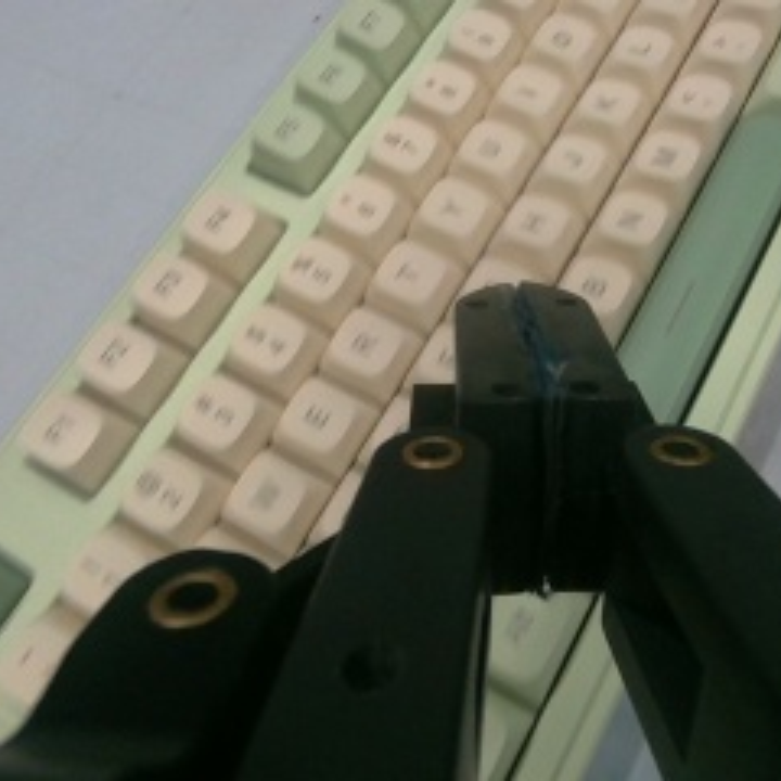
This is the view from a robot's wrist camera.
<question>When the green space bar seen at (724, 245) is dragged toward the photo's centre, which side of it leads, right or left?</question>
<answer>Left</answer>
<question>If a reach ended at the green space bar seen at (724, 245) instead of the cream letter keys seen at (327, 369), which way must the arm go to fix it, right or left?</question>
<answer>Left</answer>
